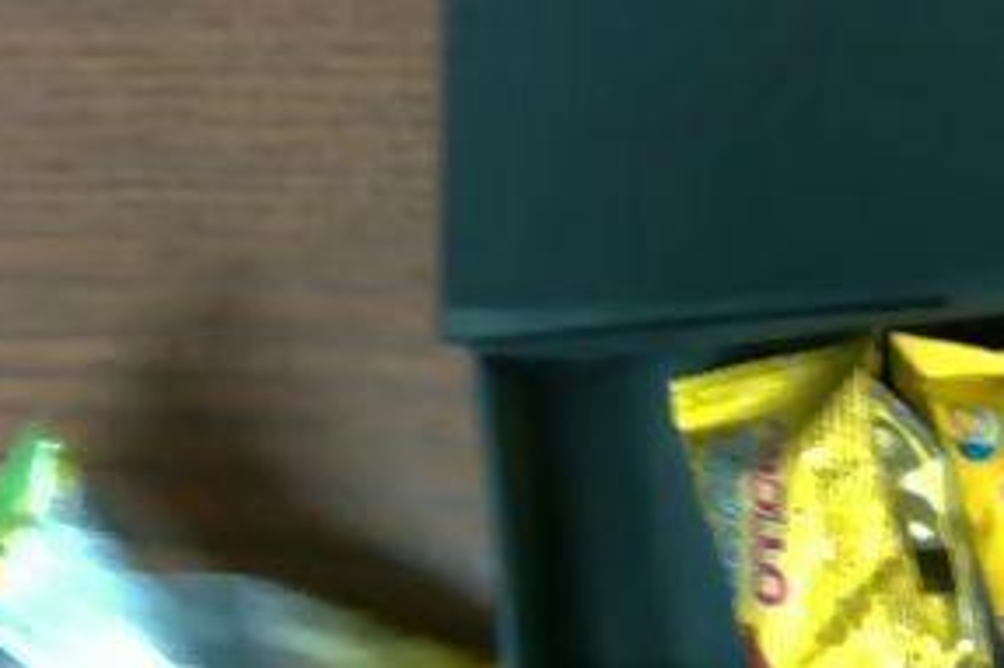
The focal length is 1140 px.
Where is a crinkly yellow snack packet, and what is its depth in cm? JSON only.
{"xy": [823, 473], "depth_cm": 22.1}
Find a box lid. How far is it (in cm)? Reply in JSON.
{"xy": [946, 40], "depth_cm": 19.0}
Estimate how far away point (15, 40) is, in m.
0.26
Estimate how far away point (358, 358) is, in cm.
26.0
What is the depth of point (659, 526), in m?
0.26
